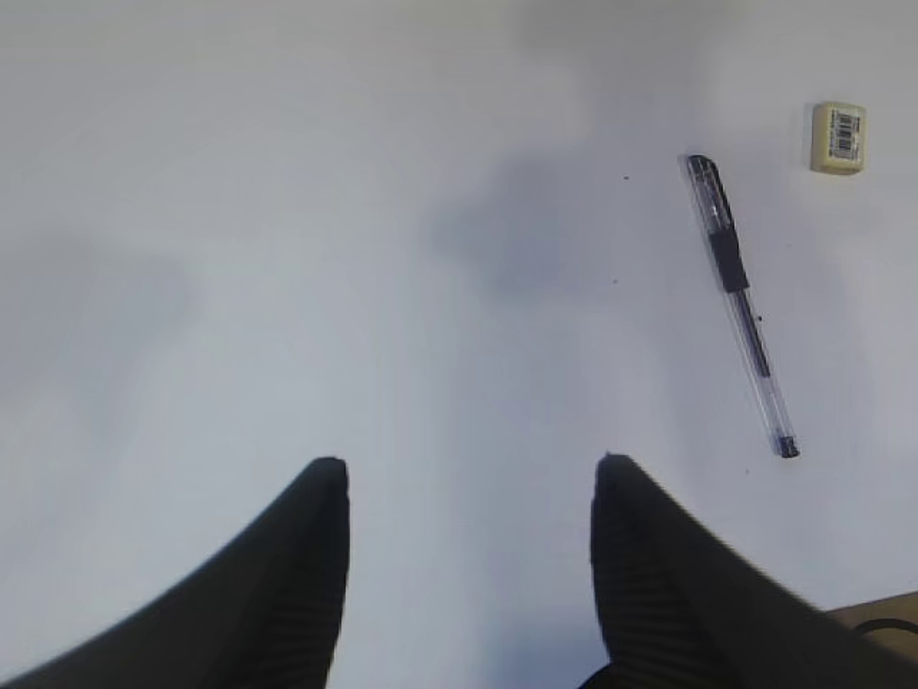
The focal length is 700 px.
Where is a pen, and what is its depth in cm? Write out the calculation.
Position in the image: (706, 180)
Endpoints: (698, 155), (787, 457)
Apparent span = sqrt((787 - 698)^2 + (457 - 155)^2) = 315 px
Real span ≈ 15.1 cm
Depth = focal length * real span / apparent span = 700 * 15.1 / 315 = 33.6 cm
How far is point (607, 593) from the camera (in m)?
0.11
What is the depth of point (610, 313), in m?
0.34
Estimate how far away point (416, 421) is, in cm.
31.9
